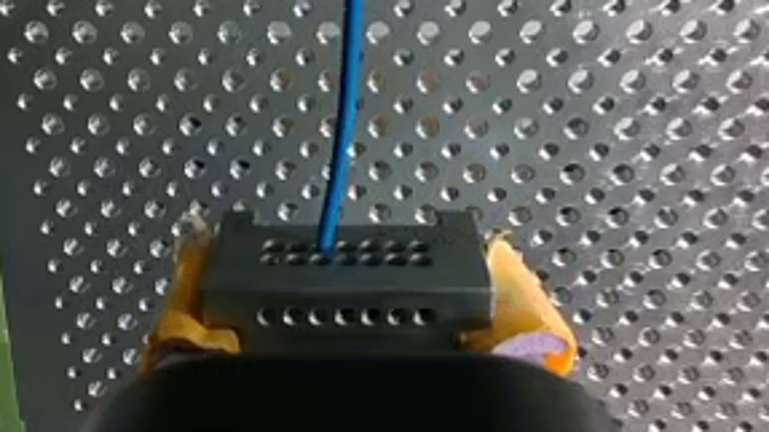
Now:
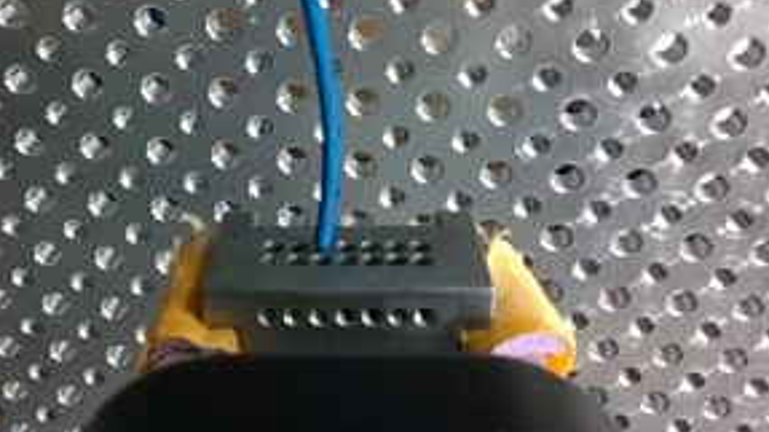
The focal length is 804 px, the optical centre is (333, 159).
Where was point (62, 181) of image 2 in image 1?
hidden
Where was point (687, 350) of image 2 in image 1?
[654, 369]
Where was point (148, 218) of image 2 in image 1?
hidden
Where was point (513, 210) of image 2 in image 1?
hidden
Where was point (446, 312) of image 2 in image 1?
moved
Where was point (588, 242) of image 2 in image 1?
[580, 299]
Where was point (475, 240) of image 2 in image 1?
on the gripper
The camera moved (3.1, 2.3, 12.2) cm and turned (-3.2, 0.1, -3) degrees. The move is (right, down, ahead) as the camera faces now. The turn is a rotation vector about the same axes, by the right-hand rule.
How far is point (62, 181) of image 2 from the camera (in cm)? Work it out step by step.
Match in image 1: hidden, so can't triangulate
Depth by eye ≈ 25.2 cm
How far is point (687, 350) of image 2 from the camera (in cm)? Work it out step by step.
Match in image 1: (654, 369)
Lens distortion: small
Corrected for the turn = (654, 369) rotated by (3.2, -0.1, 3) degrees = (638, 338)
Disparity in x = 638 − 687 = -49 px
Pixels from centre = 638 − 333 = 305 px
Depth = (focal length × move right − pixels from centre × move ahead) / disparity = (804 × 3.1 − 305 × 12.2) / (-49) = (2492.4 − 3721) / (-49) = -1228.6 / (-49) = 25.1 cm
